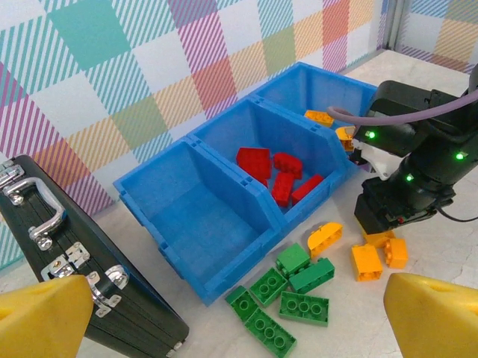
(1) Vertically, in the tool's frame, how far is it from the tool tip's line to the green legos? In centimetres, please. A rough figure will do.
Solution: 25 cm down.
(2) How far sideways must you move the gripper to be aligned with the green legos? In centimetres, please. A rough figure will do.
Solution: 8 cm to the right.
(3) Approach-axis distance from fingertips to the green legos, please. In centimetres, please. A rough figure will do.
Solution: 23 cm.
